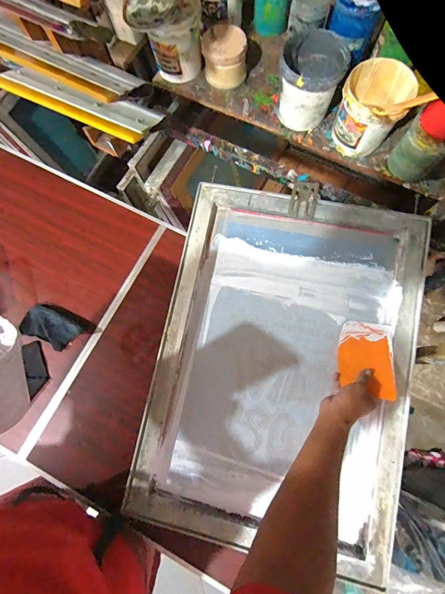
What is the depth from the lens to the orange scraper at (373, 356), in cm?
54.8
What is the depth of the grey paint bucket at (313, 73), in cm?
60.6
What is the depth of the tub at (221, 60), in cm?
65.8
